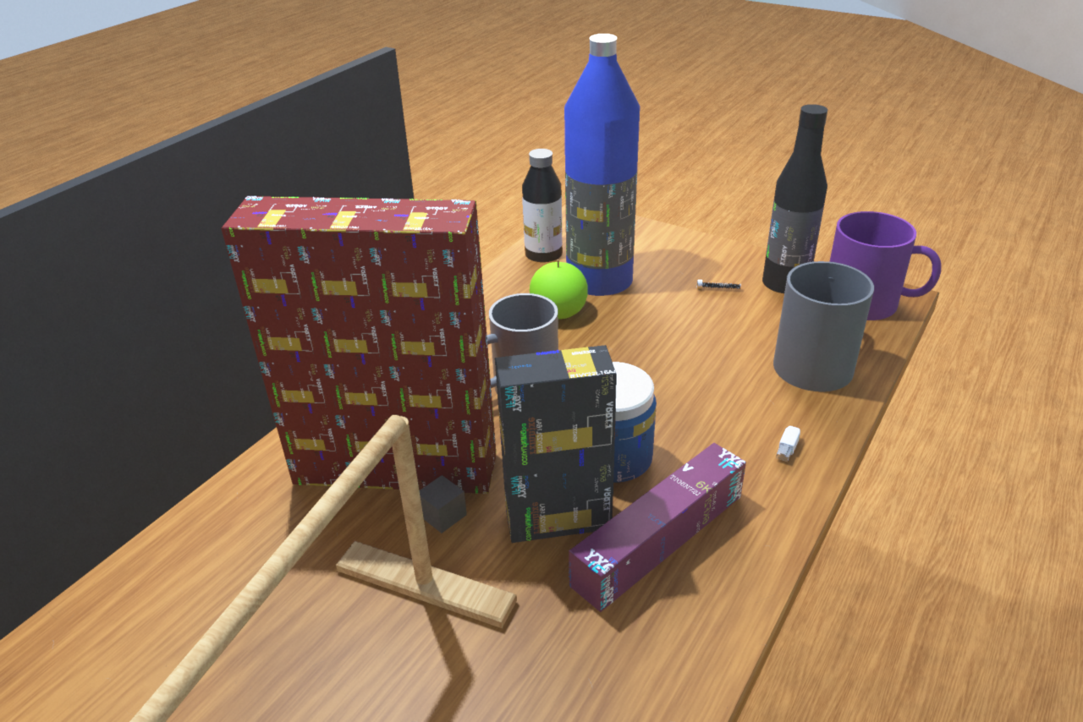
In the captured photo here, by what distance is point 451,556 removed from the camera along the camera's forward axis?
77.6cm

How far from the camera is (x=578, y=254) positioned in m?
1.09

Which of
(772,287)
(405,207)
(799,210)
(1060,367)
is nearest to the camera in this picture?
(405,207)

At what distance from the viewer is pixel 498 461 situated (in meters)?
0.87

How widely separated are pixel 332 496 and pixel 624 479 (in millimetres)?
345

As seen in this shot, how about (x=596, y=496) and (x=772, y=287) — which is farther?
(x=772, y=287)

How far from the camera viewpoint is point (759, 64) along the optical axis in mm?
4216

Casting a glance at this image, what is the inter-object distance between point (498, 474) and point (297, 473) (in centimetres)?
19.6

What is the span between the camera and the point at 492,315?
0.91 meters

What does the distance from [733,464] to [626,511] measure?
116 mm

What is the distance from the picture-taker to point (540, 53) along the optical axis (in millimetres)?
4446

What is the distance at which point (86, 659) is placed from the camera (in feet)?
2.30

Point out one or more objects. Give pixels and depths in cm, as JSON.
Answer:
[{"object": "bolt", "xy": [717, 285], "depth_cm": 111.4}, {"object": "box", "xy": [557, 440], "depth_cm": 72.0}]

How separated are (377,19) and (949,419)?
13.454 ft

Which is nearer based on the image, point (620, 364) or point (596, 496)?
point (596, 496)

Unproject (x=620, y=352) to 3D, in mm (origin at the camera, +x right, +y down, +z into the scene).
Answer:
(93, -9, 1015)

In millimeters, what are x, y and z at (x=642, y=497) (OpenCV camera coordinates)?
(89, 120, 763)

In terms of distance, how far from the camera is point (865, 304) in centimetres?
89.1
